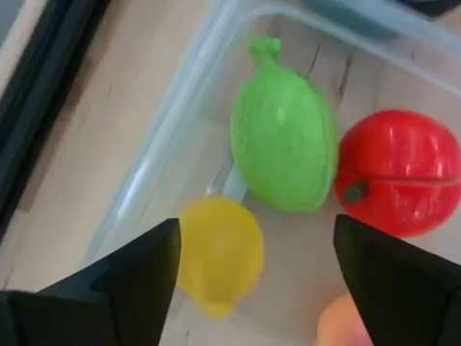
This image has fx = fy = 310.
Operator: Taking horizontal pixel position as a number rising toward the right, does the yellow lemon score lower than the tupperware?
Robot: yes
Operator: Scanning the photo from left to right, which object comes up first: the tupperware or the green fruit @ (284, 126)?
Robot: the green fruit
